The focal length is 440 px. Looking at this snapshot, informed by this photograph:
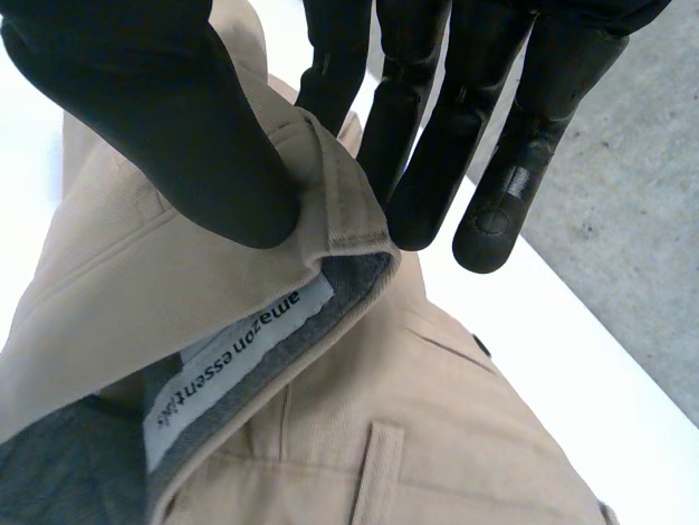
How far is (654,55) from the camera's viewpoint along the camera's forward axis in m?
0.554

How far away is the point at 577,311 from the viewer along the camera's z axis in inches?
24.47

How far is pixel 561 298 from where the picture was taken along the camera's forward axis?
0.621m

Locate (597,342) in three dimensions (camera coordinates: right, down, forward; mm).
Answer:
(337, 108, 595)

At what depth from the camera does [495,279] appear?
553 mm

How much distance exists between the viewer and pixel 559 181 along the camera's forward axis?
2.111 ft

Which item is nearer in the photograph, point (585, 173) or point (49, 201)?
point (49, 201)

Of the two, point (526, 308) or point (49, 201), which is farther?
point (526, 308)

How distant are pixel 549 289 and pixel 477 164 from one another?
228 mm

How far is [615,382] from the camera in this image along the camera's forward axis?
0.550m

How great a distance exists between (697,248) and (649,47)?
0.870 ft

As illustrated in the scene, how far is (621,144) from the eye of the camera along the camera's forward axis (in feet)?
1.941

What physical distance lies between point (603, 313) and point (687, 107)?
28.9 centimetres

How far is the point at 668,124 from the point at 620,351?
0.309 m

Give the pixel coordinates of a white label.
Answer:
[229, 365]

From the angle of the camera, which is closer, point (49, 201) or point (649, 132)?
point (49, 201)

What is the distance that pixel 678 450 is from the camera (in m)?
0.530

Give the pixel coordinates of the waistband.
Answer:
[334, 219]

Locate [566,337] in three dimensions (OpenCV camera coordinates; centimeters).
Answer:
(27.3, 9.5, 55.3)
